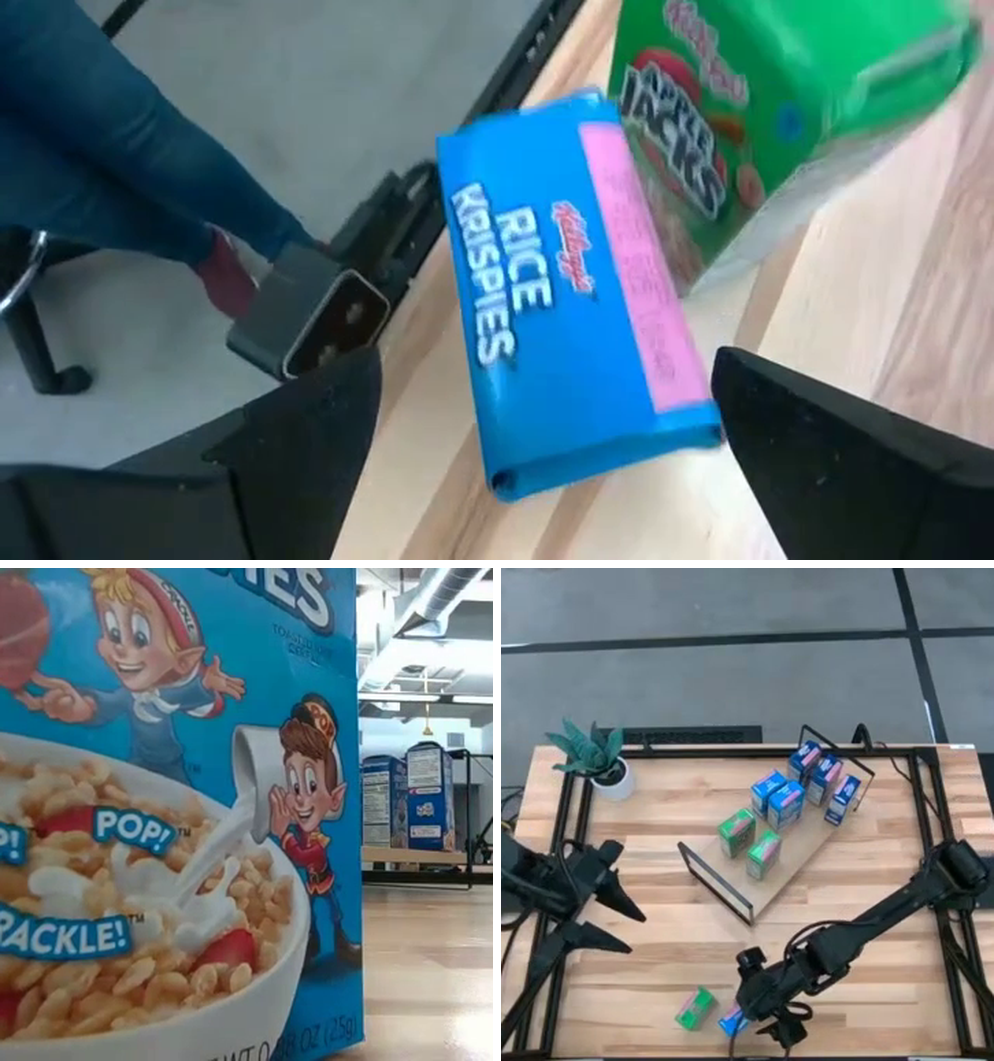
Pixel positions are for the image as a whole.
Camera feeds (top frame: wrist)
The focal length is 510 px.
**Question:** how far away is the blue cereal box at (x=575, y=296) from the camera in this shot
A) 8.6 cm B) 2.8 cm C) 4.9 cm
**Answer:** A)

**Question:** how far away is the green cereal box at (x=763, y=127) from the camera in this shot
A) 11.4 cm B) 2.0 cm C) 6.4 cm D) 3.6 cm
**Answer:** A)

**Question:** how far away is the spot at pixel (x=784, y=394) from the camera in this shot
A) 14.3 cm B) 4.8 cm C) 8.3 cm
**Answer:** C)

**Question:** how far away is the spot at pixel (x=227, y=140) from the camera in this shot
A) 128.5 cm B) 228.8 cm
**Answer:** A)

